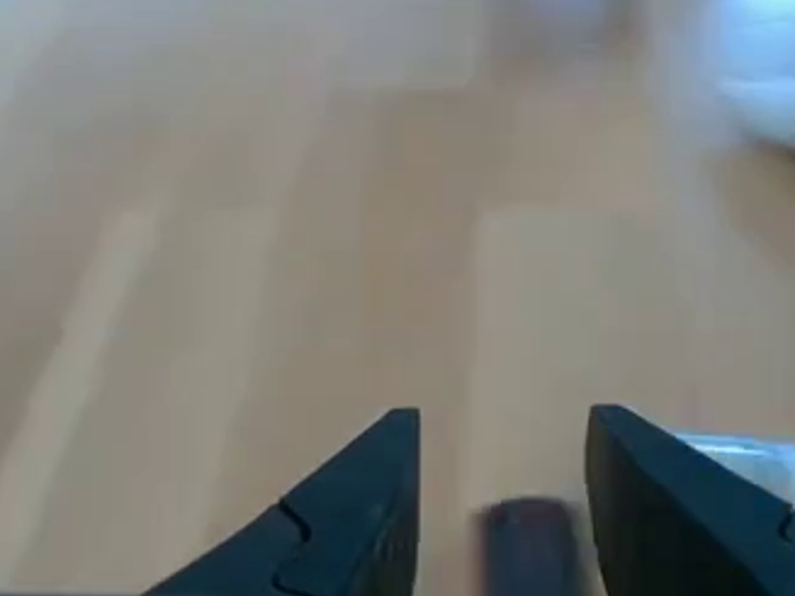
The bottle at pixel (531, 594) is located 1.2 inches from the end effector's fingertips.
